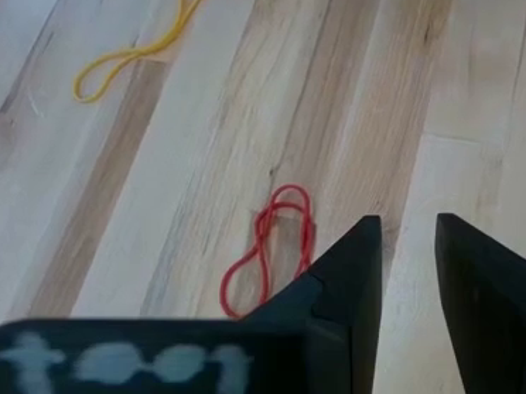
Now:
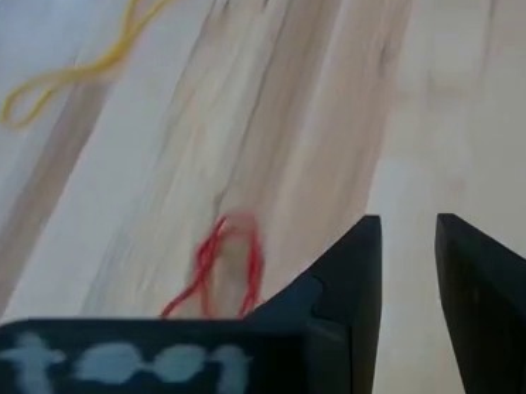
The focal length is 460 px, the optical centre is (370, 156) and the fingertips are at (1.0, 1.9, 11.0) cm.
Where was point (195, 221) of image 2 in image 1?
[253, 192]
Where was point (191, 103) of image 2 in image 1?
[245, 81]
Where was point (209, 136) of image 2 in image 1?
[263, 112]
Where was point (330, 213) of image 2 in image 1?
[376, 186]
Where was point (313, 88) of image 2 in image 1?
[359, 67]
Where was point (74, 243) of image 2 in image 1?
[144, 212]
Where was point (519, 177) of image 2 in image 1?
out of view
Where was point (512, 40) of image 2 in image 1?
out of view
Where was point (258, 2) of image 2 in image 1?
out of view
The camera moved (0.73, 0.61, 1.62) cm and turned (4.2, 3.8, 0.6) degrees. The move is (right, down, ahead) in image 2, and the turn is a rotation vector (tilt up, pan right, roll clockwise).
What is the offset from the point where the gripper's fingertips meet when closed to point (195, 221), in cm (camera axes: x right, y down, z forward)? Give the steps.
In image 1: (253, 192)
Lens distortion: small
Without the rotation = (253, 192) rotated by (-4.2, -3.8, -0.6) degrees = (219, 229)
Shift in x = 219 - 195 = 24 px
Pixels from centre = 219 - 370 = -151 px
Depth = (focal length * move right - pixels from centre * move ahead) / shift = (460 * 0.73 - (-151) * 1.62) / 24 = (335.8 - (-244.62)) / 24 = 580.42 / 24 = 24.2 cm
Right of the camera = (x - centre x) * depth / focal length = (195 - 370) * 24.2 / 460 = -9.2 cm
Down from the camera = (y - centre y) * depth / focal length = (221 - 156) * 24.2 / 460 = 3.4 cm
From the fingertips = (right, down, depth) - fingertips = (-9.2, 3.4, 24.2) - (1.0, 1.9, 11.0) = (-10.2, 1.5, 13.2) cm
Between the fingers? no
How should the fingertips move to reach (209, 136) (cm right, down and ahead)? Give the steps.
In image 1: (263, 112)
Lens distortion: small
Without the rotation = (263, 112) rotated by (-4.2, -3.8, -0.6) degrees = (231, 147)
Shift in x = 231 - 209 = 22 px
Pixels from centre = 231 - 370 = -139 px
Depth = (focal length * move right - pixels from centre * move ahead) / shift = (460 * 0.73 - (-139) * 1.62) / 22 = (335.8 - (-225.18)) / 22 = 560.98 / 22 = 25.5 cm
Right of the camera = (x - centre x) * depth / focal length = (209 - 370) * 25.5 / 460 = -8.9 cm
Down from the camera = (y - centre y) * depth / focal length = (136 - 156) * 25.5 / 460 = -1.1 cm
From the fingertips = (right, down, depth) - fingertips = (-8.9, -1.1, 25.5) - (1.0, 1.9, 11.0) = (-9.9, -3.0, 14.5) cm
Between the fingers? no
